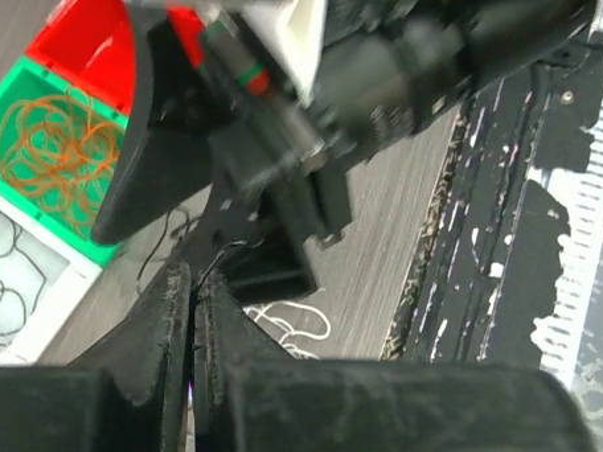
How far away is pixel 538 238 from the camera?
0.532 meters

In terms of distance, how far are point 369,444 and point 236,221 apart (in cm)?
14.5

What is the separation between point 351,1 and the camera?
189mm

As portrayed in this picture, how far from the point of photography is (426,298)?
20.53 inches

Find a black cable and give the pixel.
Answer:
[212, 264]

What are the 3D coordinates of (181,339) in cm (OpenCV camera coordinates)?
(-2.0, 1.9, 9.3)

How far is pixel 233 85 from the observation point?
0.528 ft

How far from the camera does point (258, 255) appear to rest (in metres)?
0.215

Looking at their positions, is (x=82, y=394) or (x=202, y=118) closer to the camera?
(x=82, y=394)

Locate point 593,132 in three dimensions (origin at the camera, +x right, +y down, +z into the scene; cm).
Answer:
(25.5, -8.4, 55.8)

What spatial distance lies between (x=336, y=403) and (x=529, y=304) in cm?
51.9

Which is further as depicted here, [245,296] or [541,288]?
[541,288]

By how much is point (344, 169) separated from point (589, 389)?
393 millimetres

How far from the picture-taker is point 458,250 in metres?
0.532

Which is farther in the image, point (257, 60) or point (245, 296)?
point (245, 296)

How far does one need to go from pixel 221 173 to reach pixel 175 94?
50 millimetres

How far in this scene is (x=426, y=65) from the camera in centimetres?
18.9

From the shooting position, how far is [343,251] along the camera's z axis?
0.534 m
